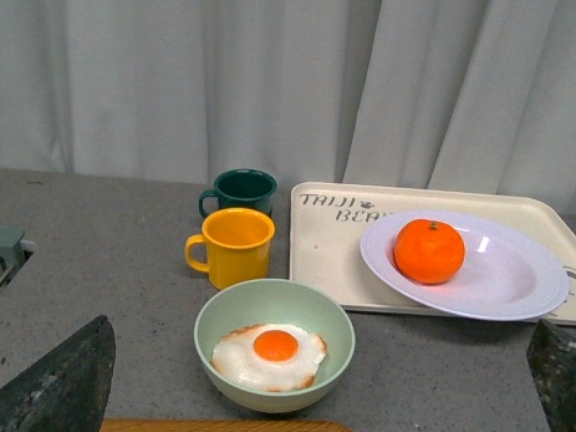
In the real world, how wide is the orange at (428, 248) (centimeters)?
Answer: 7.4 cm
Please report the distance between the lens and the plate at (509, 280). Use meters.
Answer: 0.581 m
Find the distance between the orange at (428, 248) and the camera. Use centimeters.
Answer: 52.9 cm
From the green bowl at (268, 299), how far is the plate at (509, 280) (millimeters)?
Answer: 305 mm
